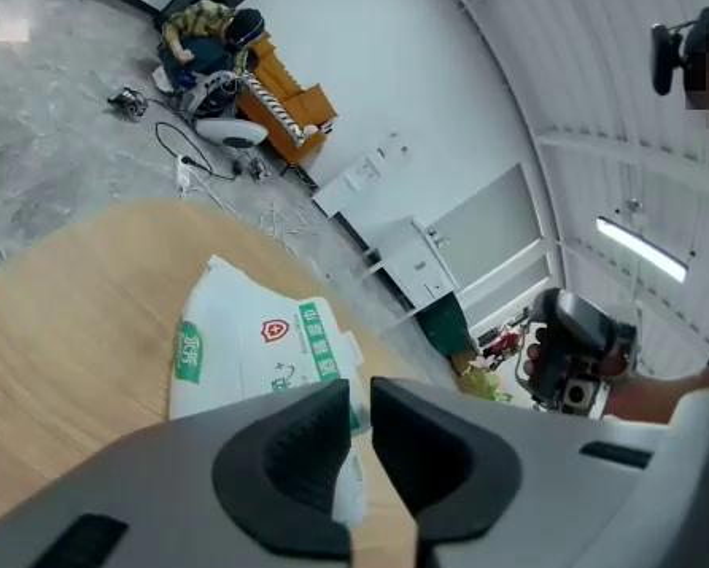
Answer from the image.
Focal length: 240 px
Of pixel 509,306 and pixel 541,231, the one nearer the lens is pixel 541,231.
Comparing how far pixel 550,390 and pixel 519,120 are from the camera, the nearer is pixel 550,390.
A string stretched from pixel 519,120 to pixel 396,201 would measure 2.1 m.
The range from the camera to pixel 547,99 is 1.9 m.
